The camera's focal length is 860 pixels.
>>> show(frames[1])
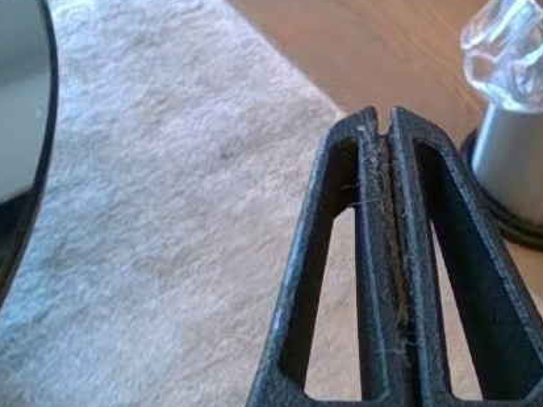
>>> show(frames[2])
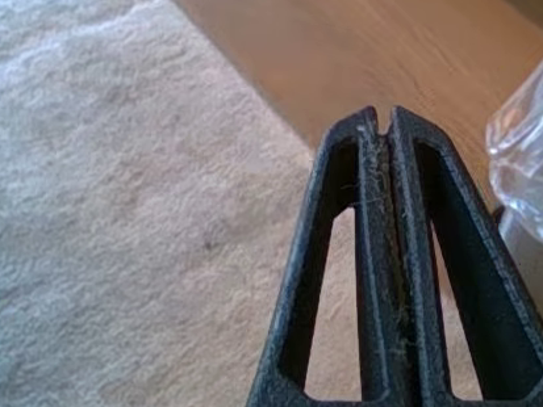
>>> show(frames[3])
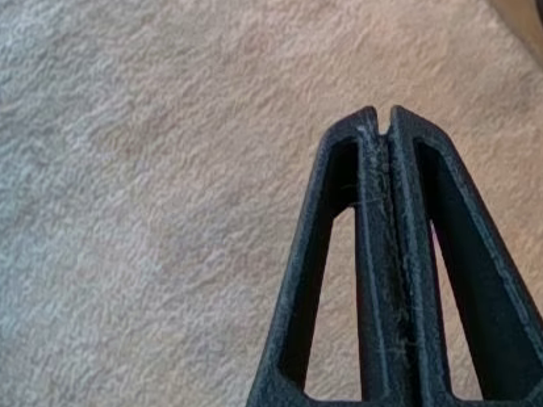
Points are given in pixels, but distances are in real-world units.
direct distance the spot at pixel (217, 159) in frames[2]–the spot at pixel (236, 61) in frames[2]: 18.9 cm
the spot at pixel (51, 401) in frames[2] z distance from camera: 85.7 cm
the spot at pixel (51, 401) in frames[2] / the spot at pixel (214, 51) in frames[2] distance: 53.2 cm
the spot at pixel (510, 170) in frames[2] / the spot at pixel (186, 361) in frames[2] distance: 38.4 cm
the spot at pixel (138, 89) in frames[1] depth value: 119.8 cm
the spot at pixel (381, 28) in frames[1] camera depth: 131.9 cm
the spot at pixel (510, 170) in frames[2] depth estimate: 71.4 cm
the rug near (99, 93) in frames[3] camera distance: 75.8 cm
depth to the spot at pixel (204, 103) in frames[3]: 75.5 cm
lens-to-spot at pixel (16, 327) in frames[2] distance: 90.6 cm
